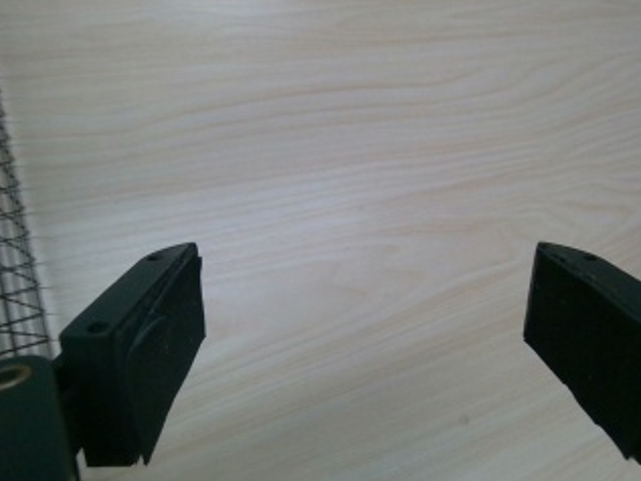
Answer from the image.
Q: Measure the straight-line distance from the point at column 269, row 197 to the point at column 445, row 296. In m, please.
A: approximately 0.123 m
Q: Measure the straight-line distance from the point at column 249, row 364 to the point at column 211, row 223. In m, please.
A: approximately 0.079 m
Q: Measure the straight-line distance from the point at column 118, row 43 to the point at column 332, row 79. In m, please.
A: approximately 0.130 m
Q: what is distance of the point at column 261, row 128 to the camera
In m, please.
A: approximately 0.264 m
